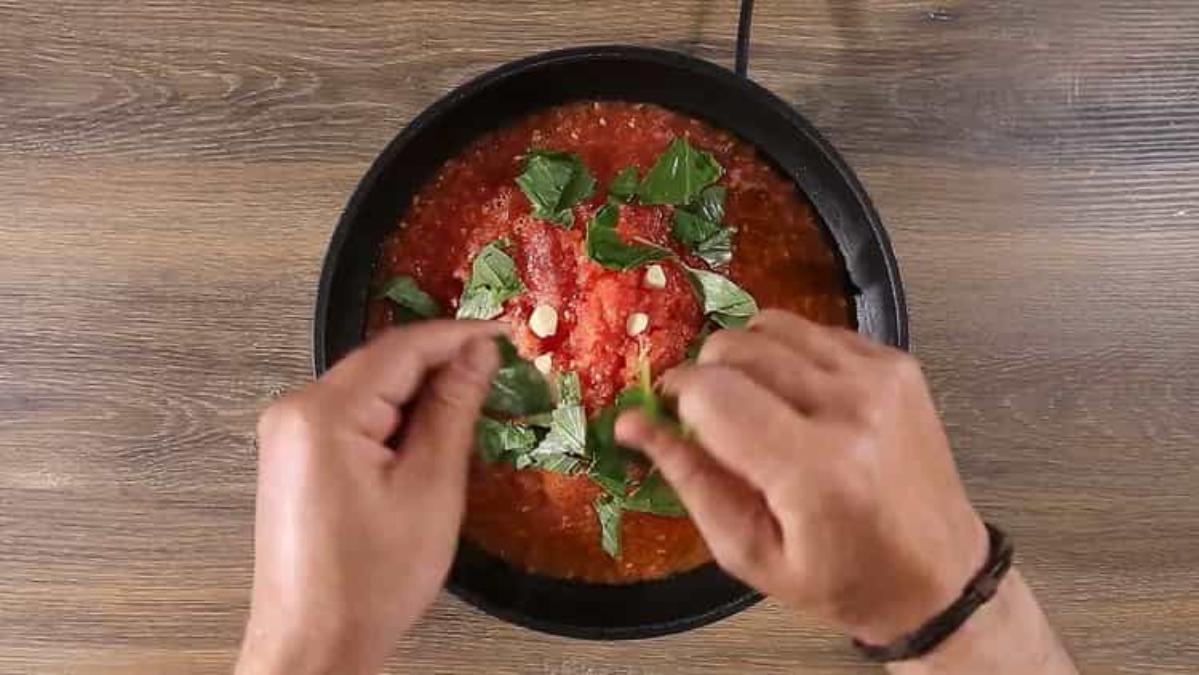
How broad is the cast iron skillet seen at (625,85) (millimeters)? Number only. 279
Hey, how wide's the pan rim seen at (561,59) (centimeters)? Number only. 27.7
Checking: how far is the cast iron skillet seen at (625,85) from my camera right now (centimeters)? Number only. 86.0
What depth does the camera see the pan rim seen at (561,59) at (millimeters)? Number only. 830
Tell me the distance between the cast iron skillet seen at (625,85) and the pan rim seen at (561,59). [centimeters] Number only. 4.4
